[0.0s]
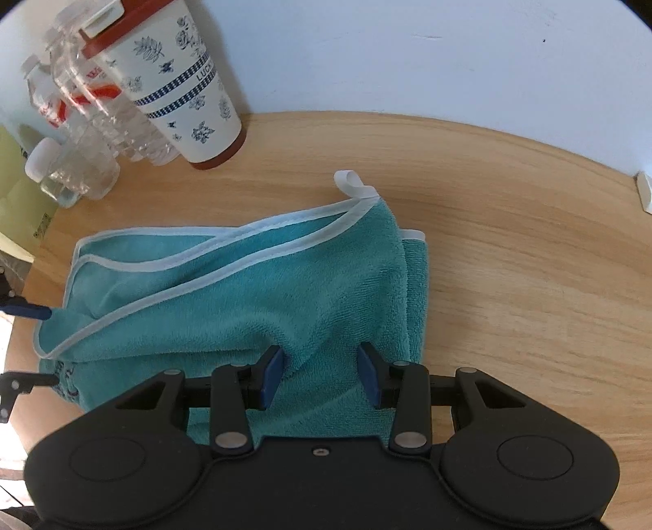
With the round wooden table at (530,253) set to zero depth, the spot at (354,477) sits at -4.9 inches.
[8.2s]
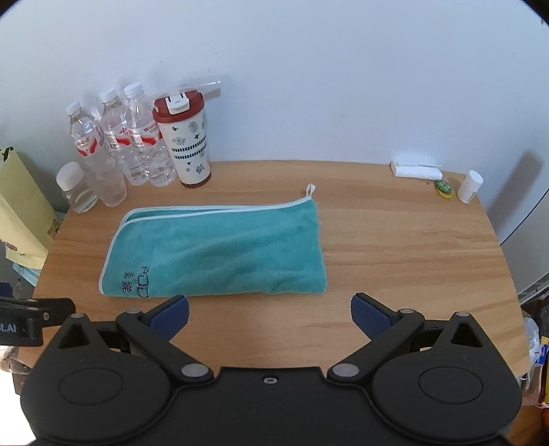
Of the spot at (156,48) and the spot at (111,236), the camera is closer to the spot at (156,48).
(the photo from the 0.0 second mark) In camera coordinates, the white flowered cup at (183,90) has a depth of 7.1 inches.
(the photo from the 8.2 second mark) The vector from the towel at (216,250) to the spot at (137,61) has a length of 14.9 inches.
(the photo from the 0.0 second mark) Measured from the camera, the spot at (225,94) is 8.8 inches away.
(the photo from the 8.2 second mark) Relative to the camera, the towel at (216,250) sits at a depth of 15.5 inches.
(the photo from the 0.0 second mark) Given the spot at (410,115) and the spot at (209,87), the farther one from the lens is the spot at (410,115).
